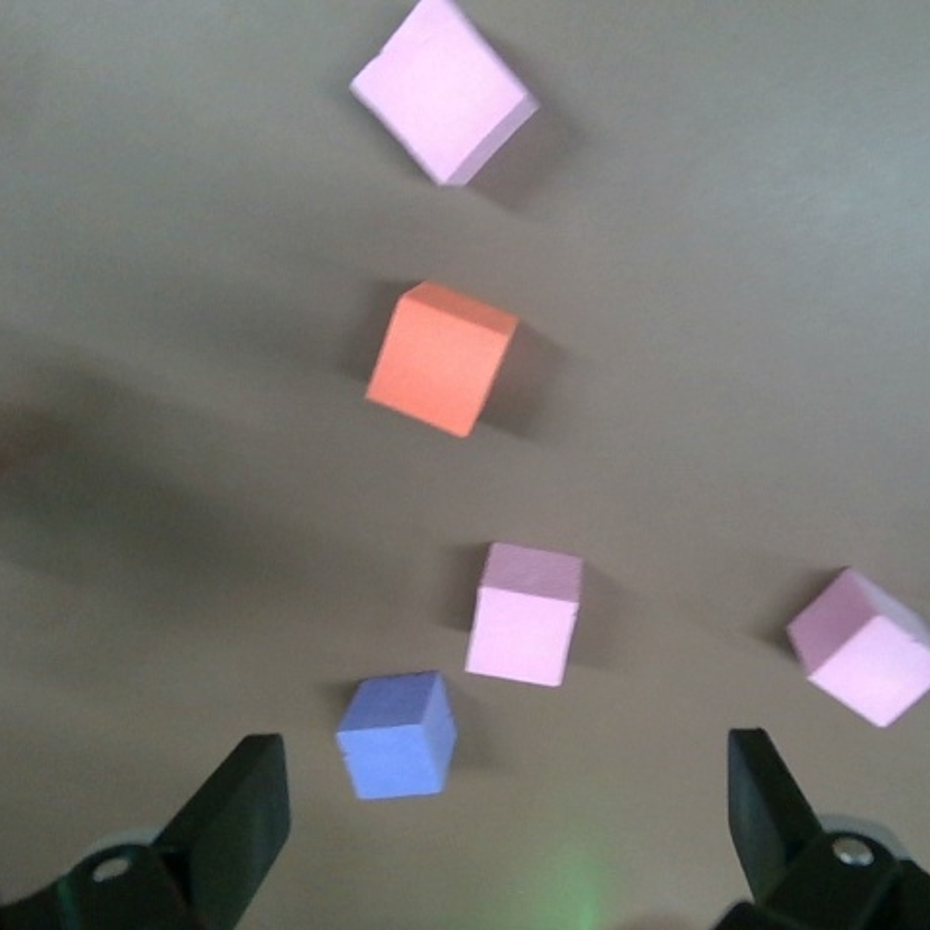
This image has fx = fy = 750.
the orange block at column 442, row 357 forward distance from tips along the gripper's axis: 249 millimeters
the purple block at column 402, row 737 forward separation from the gripper tips along the gripper's axis: 310 millimeters
the orange block at column 442, row 357 alignment move from the gripper axis: left 49 millimeters, up 91 millimeters
